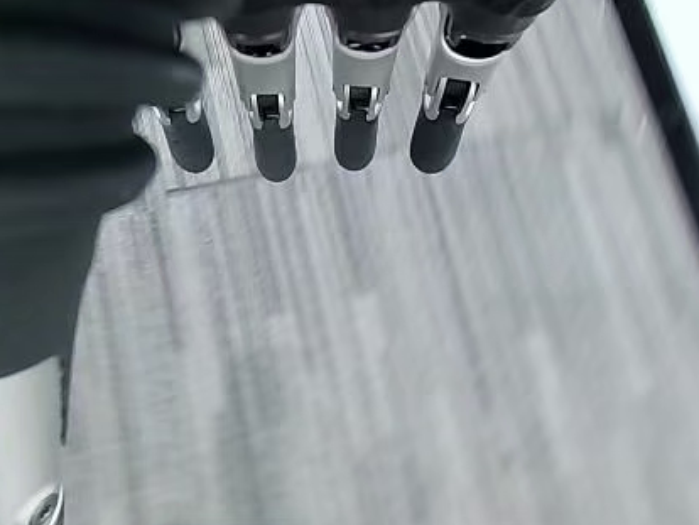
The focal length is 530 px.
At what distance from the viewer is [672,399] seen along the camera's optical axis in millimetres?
716

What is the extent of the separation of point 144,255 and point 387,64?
534mm

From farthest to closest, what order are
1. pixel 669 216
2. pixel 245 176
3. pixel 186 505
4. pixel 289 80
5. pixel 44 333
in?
pixel 669 216 > pixel 245 176 > pixel 186 505 > pixel 289 80 > pixel 44 333

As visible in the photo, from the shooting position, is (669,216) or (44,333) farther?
(669,216)

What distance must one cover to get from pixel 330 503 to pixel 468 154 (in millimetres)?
464

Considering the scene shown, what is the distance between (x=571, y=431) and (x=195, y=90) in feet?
2.321

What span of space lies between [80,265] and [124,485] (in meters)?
0.571

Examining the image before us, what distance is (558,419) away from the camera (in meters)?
0.675

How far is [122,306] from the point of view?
58.4 centimetres

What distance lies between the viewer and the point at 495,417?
0.656 m

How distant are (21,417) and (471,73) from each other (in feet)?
0.388

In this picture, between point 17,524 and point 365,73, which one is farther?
point 365,73

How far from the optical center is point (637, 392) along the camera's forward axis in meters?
0.708

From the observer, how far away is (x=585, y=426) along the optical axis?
0.681m

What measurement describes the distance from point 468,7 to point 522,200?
68.7cm

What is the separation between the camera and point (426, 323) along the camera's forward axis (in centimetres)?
66.3

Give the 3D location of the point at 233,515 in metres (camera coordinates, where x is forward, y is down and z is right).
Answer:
(0.557, 0.276, -0.125)

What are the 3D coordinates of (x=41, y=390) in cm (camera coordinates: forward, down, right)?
(6.6, 1.7, -4.1)

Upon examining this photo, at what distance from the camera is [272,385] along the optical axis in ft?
1.972

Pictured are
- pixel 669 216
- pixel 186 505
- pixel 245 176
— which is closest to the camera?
pixel 186 505

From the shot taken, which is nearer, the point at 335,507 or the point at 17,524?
the point at 17,524

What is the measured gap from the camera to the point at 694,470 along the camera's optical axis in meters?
0.699

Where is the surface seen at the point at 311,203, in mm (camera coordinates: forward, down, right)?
(670, -74, -49)
